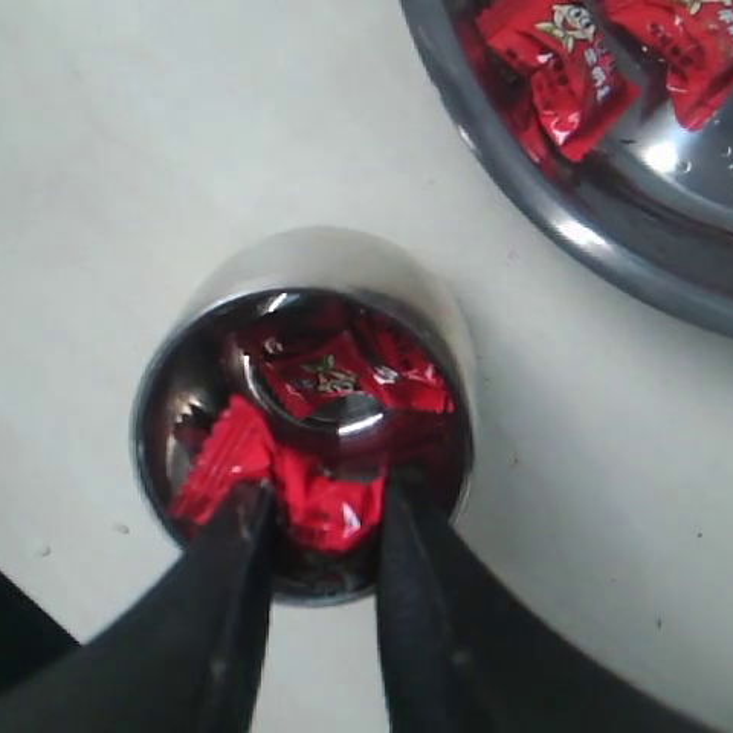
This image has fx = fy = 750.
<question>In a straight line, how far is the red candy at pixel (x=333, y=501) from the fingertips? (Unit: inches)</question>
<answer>0.3</answer>
